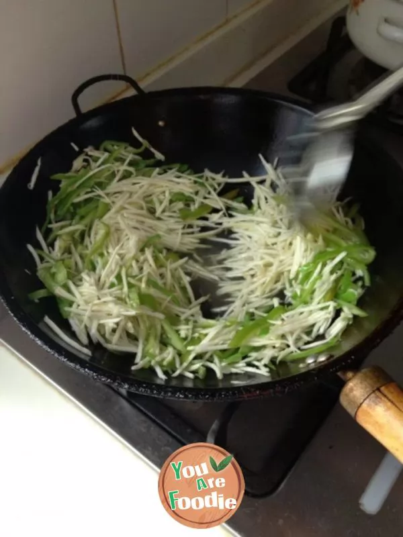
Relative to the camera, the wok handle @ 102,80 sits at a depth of 870 mm.
